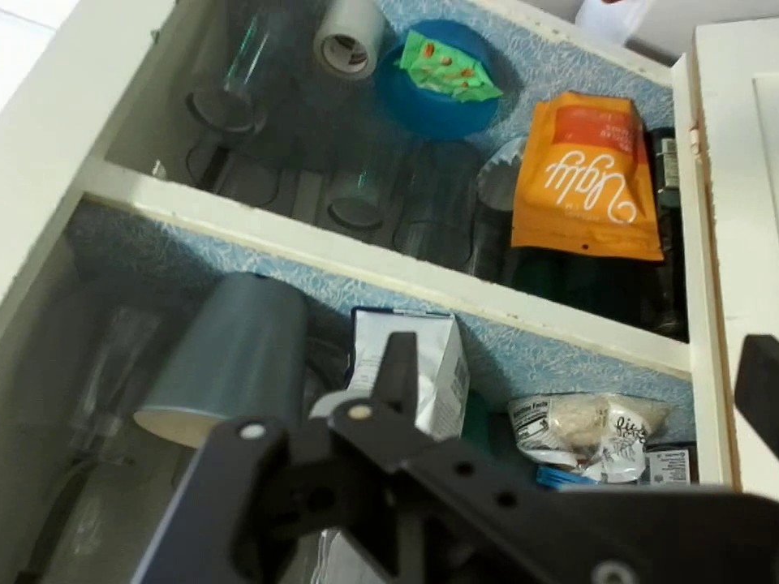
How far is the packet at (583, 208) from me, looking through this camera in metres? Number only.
0.561
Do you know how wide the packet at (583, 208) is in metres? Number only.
0.126
